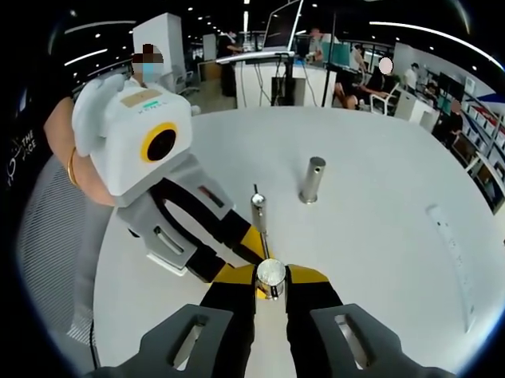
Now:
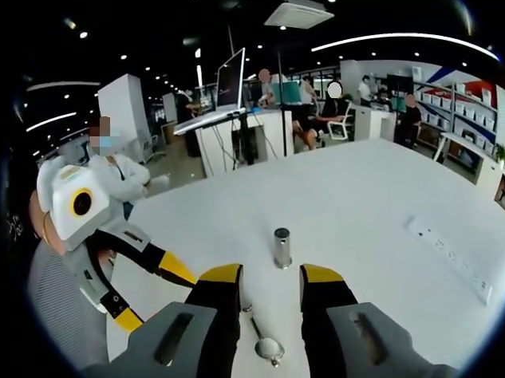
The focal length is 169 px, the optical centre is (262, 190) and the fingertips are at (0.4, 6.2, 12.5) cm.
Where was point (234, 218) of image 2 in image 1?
[266, 146]
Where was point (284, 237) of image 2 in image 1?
[320, 165]
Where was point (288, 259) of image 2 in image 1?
[314, 195]
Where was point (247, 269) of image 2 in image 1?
[269, 200]
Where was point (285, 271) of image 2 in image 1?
[308, 206]
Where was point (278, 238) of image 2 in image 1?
[312, 165]
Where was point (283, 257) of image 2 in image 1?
[311, 190]
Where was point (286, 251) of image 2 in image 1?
[316, 185]
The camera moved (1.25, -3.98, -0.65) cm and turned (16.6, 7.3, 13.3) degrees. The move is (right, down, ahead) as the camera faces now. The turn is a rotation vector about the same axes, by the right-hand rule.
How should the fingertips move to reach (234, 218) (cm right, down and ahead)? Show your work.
In image 1: (266, 146)
Lens distortion: small
Without the rotation = (266, 146) rotated by (-16.6, -7.3, -13.3) degrees = (240, 198)
Shift in y = 198 − 218 = -20 px
Pixels from centre = 198 − 190 = 8 px
Depth = (focal length × move down − pixels from centre × move ahead) / shift = (169 × (-3.98) − 8 × (-0.65)) / (-20) = (-672.62 − (-5.2)) / (-20) = -667.42 / (-20) = 33.4 cm
Right of the camera = (x − centre x) × depth / focal length = (234 − 262) × 33.4 / 169 = -5.5 cm
Down from the camera = (y − centre y) × depth / focal length = (218 − 190) × 33.4 / 169 = 5.5 cm
From the fingertips = (right, down, depth) − fingertips = (-5.5, 5.5, 33.4) − (0.4, 6.2, 12.5) = (-5.9, -0.7, 20.9) cm
Between the fingers? no
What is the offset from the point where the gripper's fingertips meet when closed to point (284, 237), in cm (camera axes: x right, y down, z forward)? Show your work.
In image 1: (320, 165)
Lens distortion: small
Without the rotation = (320, 165) rotated by (-16.6, -7.3, -13.3) degrees = (295, 204)
Shift in y = 204 − 237 = -33 px
Pixels from centre = 204 − 190 = 14 px
Depth = (focal length × move down − pixels from centre × move ahead) / shift = (169 × (-3.98) − 14 × (-0.65)) / (-33) = (-672.62 − (-9.1)) / (-33) = -663.52 / (-33) = 20.1 cm
Right of the camera = (x − centre x) × depth / focal length = (284 − 262) × 20.1 / 169 = 2.6 cm
Down from the camera = (y − centre y) × depth / focal length = (237 − 190) × 20.1 / 169 = 5.6 cm
From the fingertips = (right, down, depth) − fingertips = (2.6, 5.6, 20.1) − (0.4, 6.2, 12.5) = (2.2, -0.6, 7.6) cm
Between the fingers? no
